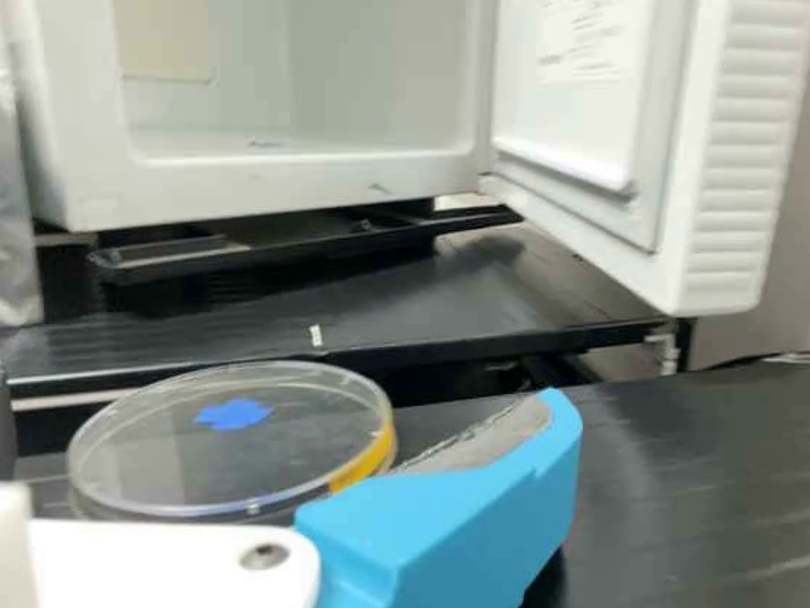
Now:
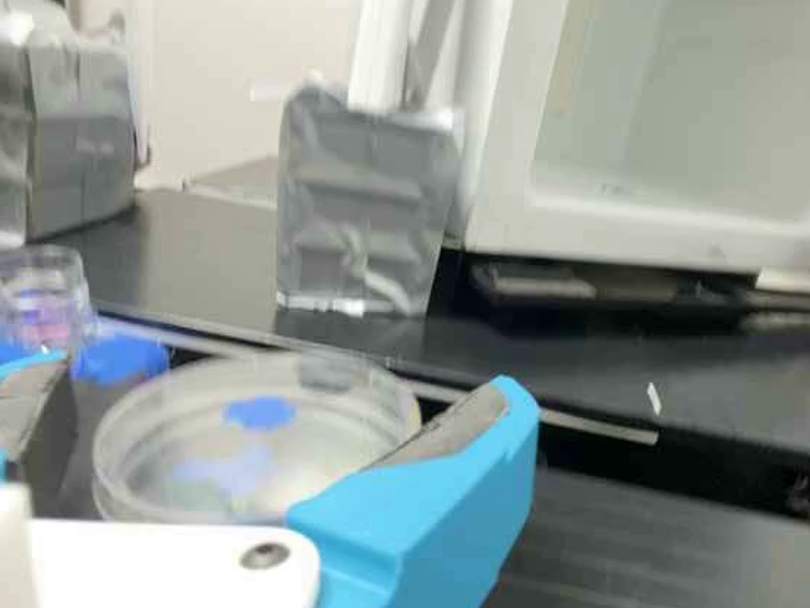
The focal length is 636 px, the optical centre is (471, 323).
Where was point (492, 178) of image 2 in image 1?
[76, 144]
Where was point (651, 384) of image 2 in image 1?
[316, 326]
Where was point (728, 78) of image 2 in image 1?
[357, 20]
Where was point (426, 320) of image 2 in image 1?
[46, 326]
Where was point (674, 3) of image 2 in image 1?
out of view
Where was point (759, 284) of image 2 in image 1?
[434, 212]
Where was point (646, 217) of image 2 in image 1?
[290, 162]
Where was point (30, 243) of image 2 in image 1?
out of view
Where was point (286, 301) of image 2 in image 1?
out of view
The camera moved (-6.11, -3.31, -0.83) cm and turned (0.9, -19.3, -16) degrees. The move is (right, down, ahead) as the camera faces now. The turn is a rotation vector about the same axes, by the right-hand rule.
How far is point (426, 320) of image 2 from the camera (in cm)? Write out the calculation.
Same point in image 1: (46, 326)
Lens distortion: small
With the camera's turn undone = (46, 326) rotated by (-0.9, 19.3, 16) degrees = (317, 261)
Shift in x = 317 - 426 = -109 px
Pixels from centre = 317 - 471 = -154 px
Depth = (focal length · move right - pixels from centre · move ahead) / shift = (636 · (-6.11) - (-154) · (-0.83)) / (-109) = (-3885.96 - 127.82) / (-109) = -4013.78 / (-109) = 36.8 cm
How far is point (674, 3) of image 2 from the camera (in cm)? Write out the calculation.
Same point in image 1: out of view, so can't triangulate
Depth by eye ≈ 63.1 cm
